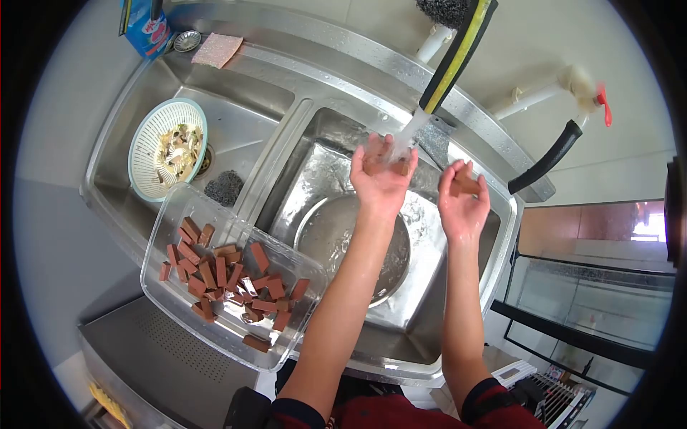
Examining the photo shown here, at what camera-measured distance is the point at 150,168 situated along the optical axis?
46.5 cm

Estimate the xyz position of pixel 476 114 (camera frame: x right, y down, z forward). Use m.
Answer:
(0.238, -0.184, 0.328)

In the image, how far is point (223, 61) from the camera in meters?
0.332

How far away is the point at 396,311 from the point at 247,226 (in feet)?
1.597

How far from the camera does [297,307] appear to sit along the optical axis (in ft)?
1.135

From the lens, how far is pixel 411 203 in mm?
611

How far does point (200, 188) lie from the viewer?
50.7 centimetres

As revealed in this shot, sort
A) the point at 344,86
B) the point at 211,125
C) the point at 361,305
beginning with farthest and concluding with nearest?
the point at 211,125 > the point at 344,86 > the point at 361,305

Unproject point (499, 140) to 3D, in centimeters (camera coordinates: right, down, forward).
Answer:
(30.1, -14.4, 34.4)

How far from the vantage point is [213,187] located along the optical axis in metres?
0.500

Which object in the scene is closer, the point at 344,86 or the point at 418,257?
the point at 344,86

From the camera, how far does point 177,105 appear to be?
16.91 inches

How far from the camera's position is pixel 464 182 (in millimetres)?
291

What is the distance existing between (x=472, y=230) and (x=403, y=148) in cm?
15.3

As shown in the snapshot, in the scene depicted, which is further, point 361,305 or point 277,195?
point 277,195

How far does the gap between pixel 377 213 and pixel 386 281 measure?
0.284 metres

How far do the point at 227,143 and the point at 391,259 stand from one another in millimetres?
550

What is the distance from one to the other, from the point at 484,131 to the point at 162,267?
66.9 cm

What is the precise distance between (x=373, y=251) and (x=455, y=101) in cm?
30.4

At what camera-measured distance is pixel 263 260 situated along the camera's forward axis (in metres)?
0.338

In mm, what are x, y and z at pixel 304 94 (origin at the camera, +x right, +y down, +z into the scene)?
(-84, -229, 375)

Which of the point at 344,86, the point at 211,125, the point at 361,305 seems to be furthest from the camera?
the point at 211,125
